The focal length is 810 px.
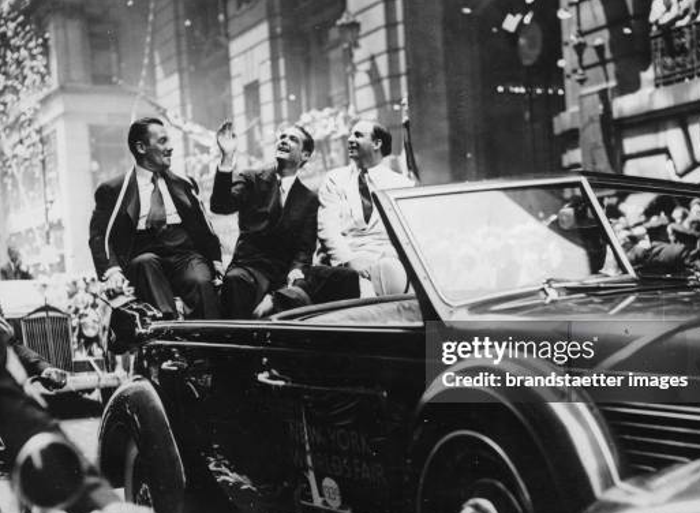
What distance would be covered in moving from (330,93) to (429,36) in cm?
71

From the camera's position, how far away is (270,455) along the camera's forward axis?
7.66 ft

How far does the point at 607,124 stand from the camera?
153 inches

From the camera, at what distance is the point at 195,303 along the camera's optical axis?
3345 millimetres

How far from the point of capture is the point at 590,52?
328 cm

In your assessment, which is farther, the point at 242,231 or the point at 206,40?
the point at 206,40

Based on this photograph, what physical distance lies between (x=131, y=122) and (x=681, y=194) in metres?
2.39

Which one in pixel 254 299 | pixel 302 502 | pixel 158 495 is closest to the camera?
pixel 302 502

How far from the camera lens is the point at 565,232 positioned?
206 cm

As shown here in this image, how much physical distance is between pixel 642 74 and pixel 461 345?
263cm

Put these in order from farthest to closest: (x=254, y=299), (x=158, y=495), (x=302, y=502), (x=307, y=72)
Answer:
(x=307, y=72)
(x=254, y=299)
(x=158, y=495)
(x=302, y=502)

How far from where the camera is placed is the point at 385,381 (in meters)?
1.87

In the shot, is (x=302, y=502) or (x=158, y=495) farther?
(x=158, y=495)

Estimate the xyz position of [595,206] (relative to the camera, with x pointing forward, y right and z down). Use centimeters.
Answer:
(207, 63, -13)

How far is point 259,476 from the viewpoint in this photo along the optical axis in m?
2.40

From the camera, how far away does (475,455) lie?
5.47 feet

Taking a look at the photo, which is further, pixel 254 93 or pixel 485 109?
pixel 254 93

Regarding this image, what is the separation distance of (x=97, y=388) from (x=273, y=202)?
114 centimetres

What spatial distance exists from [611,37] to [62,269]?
2.94 meters

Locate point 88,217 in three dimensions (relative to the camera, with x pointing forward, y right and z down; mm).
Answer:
(3990, -1291, -192)

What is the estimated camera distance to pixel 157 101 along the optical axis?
161 inches

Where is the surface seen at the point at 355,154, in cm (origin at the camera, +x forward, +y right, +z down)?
(283, 2, -35)

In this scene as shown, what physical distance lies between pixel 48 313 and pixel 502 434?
2884 millimetres
